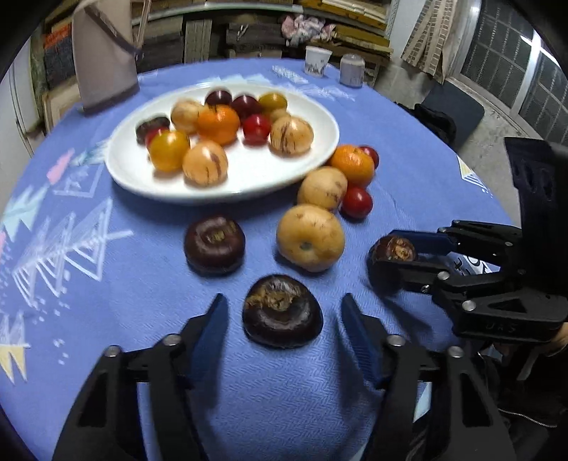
Someone ordered these by distance from the lens, farthest first: the red tomato at pixel (358, 202), then the dark-brown round fruit at pixel (283, 316). Is that correct or wrong? correct
Would the dark-brown round fruit at pixel (283, 316) need a longer hook than the red tomato at pixel (358, 202) to pull it in to the camera? no
